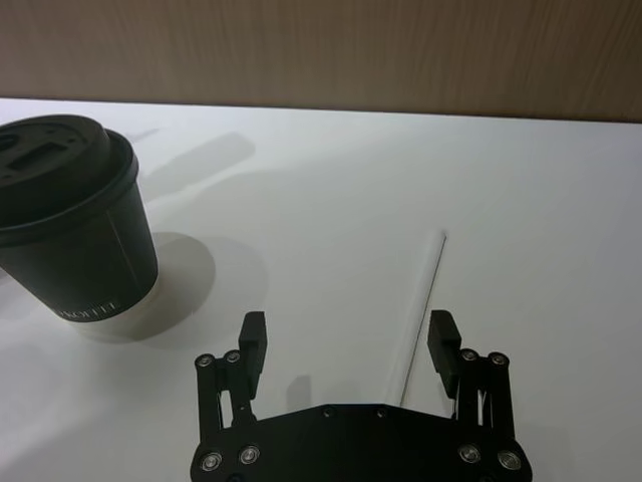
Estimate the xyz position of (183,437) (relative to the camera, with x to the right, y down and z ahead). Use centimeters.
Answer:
(-6.8, 9.6, 19.1)

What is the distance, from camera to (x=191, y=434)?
0.19 meters

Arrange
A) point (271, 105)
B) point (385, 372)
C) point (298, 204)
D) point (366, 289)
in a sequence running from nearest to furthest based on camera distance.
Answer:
point (385, 372) < point (366, 289) < point (298, 204) < point (271, 105)

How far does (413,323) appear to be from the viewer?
0.24 m

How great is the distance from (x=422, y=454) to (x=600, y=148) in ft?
1.31

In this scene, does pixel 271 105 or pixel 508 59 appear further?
pixel 271 105

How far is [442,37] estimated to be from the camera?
14.68 inches

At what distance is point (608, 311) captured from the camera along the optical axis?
0.803ft

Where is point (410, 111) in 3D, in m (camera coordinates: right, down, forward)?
(0.096, -0.141, 0.430)

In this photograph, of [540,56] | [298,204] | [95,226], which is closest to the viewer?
[95,226]

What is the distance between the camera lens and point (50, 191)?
0.545ft

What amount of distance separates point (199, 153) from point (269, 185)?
0.301ft

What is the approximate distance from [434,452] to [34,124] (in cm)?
23.6

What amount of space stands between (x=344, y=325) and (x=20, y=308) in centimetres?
20.8

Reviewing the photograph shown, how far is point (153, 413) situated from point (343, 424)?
5.18 inches

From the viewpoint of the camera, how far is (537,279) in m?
0.27

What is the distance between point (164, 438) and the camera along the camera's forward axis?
0.626 feet

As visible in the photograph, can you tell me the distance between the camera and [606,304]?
0.816 ft

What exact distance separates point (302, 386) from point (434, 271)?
0.396 feet

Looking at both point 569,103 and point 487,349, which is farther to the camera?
point 569,103

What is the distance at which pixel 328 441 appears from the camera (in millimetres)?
108

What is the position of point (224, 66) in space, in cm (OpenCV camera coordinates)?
(-10.6, -18.7, 42.0)

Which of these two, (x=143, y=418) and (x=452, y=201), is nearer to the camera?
(x=143, y=418)
